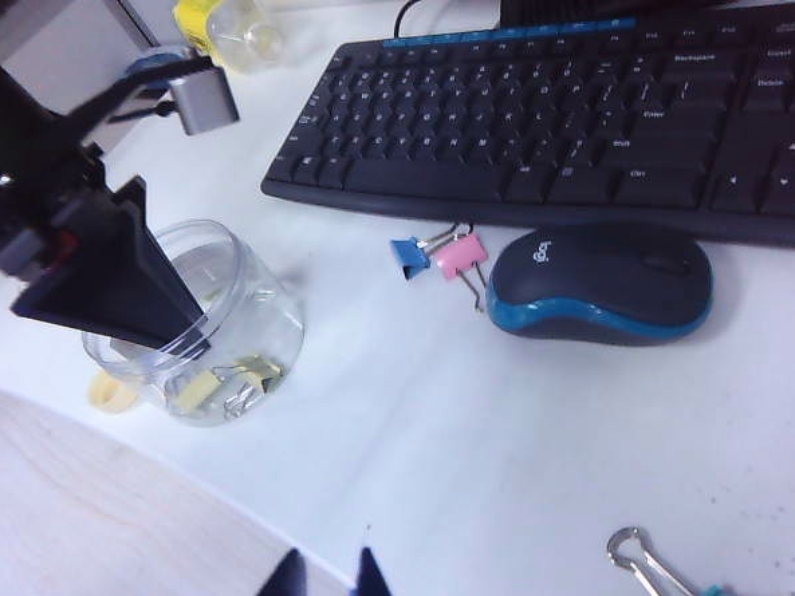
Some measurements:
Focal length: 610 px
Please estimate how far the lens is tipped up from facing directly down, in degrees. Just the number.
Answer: 45
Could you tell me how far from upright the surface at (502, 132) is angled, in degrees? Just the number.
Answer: 84
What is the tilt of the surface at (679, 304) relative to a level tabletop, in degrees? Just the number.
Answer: 35
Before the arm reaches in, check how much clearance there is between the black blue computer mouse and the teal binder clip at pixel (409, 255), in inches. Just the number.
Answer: 2.4
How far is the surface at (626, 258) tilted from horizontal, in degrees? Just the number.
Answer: 17
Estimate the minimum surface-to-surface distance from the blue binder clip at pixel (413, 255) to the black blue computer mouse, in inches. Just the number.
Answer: 2.4
